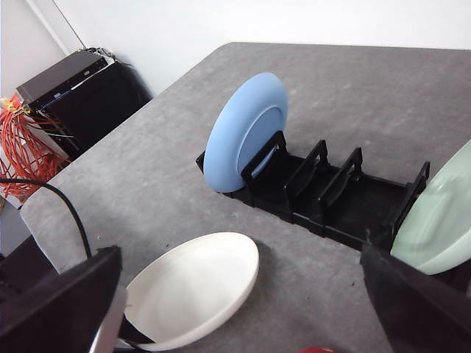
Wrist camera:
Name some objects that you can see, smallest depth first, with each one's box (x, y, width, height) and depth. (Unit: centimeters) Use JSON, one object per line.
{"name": "light green plate", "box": [391, 140, 80, 134], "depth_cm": 37.6}
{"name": "blue plate", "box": [203, 73, 85, 119], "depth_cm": 45.5}
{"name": "black dish rack", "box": [224, 131, 206, 120], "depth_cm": 47.7}
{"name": "black computer case", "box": [17, 51, 134, 109], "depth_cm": 170.1}

